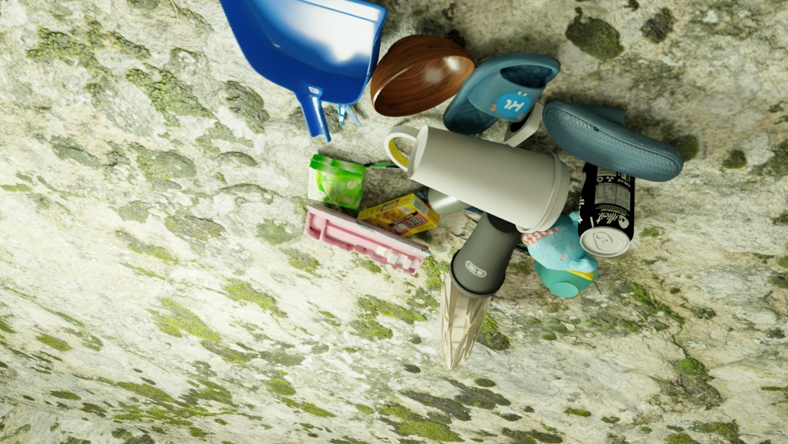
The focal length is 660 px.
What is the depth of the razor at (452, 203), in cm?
116.7
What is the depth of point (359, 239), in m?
1.187
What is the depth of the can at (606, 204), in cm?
99.3
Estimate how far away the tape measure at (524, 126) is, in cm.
95.2
